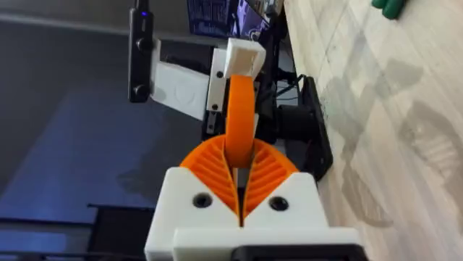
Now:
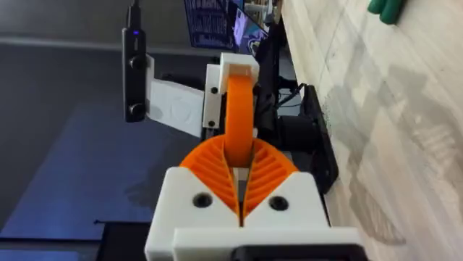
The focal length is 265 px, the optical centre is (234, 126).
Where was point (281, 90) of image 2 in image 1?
[278, 83]
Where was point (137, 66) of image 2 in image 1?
[143, 47]
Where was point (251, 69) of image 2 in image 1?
[257, 56]
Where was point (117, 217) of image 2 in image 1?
[109, 201]
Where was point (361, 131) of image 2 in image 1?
[357, 121]
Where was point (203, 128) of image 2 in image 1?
[206, 111]
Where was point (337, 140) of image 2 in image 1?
[333, 130]
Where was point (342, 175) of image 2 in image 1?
[336, 163]
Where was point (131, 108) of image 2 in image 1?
[135, 88]
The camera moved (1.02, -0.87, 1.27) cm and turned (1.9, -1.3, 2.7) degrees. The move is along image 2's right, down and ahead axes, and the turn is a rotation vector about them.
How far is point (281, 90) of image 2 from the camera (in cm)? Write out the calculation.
Same point in image 1: (278, 83)
Lens distortion: small
Corrected for the turn = (278, 83) rotated by (-1.9, 1.3, -2.7) degrees = (282, 90)
Parallax in x = 282 − 281 = 1 px, too small to triangulate
Estimated depth ≈ 110.3 cm
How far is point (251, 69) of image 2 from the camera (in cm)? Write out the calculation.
Same point in image 1: (257, 56)
Lens distortion: small
Corrected for the turn = (257, 56) rotated by (-1.9, 1.3, -2.7) degrees = (260, 64)
Parallax in x = 260 − 251 = 9 px, too small to triangulate
Estimated depth ≈ 24.9 cm
